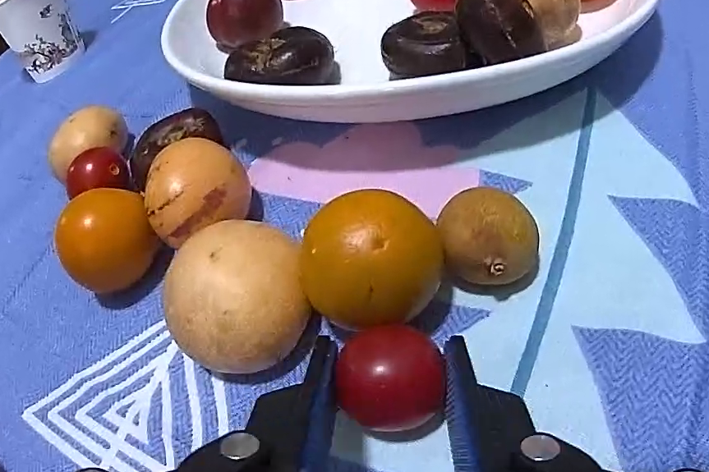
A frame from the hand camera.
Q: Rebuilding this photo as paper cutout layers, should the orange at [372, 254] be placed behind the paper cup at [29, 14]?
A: no
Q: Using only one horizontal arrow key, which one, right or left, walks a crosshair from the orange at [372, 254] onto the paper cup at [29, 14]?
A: left
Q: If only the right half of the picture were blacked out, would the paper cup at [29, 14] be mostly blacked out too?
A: no
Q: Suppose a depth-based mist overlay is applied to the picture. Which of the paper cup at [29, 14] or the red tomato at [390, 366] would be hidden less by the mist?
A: the red tomato
